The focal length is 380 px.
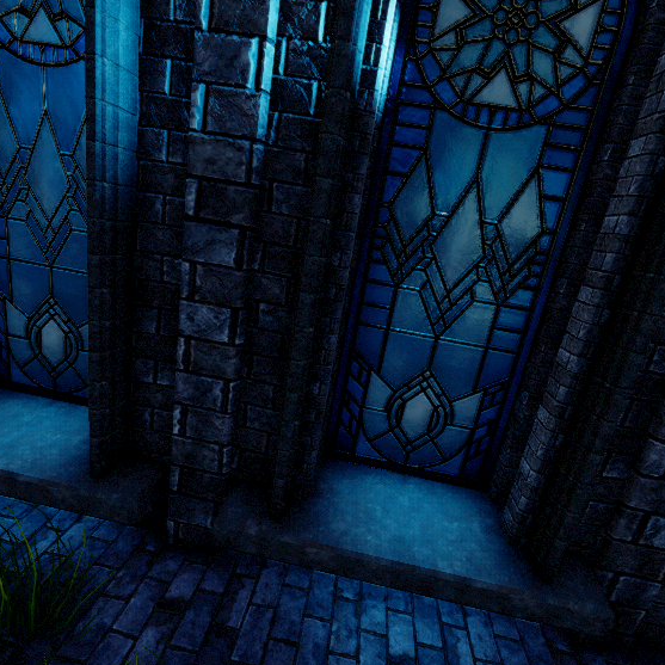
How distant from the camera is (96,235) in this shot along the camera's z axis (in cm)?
215

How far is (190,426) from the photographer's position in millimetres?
2628

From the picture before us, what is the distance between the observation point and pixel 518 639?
2.63m

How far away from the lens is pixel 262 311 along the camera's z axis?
2435 millimetres

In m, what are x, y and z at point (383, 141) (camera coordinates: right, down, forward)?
(0.33, -1.23, 2.48)

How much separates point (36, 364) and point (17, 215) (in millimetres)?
1204

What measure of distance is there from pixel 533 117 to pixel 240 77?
1744mm

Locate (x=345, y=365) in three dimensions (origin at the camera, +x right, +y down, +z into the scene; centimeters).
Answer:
(10, 25, 288)

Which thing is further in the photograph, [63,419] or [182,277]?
[63,419]

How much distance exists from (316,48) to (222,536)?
2915 millimetres

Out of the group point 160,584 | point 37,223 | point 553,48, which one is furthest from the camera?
point 37,223

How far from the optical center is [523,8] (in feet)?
7.31

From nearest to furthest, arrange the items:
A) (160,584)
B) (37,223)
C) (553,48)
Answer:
(553,48)
(160,584)
(37,223)

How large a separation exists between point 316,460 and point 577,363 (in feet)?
6.25

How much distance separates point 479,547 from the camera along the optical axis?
253 cm

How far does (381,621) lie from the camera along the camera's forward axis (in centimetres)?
259

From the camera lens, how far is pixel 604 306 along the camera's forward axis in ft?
7.00

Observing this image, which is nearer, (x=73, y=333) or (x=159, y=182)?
(x=159, y=182)

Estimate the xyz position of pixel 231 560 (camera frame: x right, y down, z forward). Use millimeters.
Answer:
(-762, 1712, 2848)

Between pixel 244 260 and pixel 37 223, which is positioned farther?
pixel 37 223

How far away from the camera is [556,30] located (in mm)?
2233

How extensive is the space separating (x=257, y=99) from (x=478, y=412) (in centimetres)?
251

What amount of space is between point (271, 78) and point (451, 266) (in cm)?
158
